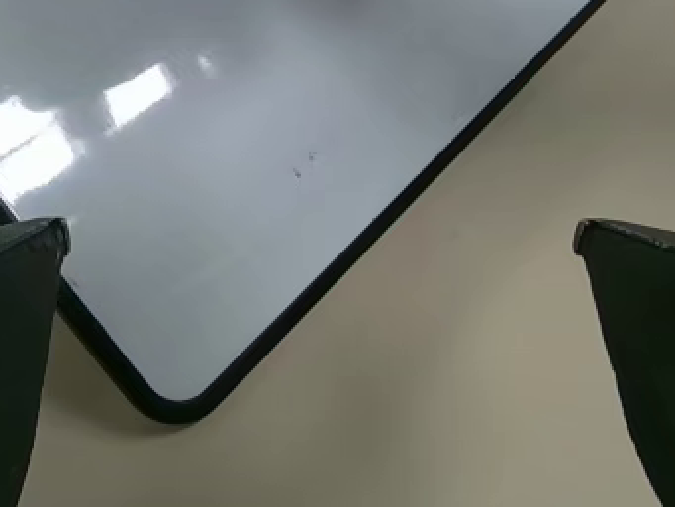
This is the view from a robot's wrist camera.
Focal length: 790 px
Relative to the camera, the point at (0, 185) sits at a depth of 15.7 centimetres.
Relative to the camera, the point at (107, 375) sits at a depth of 17.9 centimetres.
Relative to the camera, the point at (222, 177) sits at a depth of 18.6 centimetres.
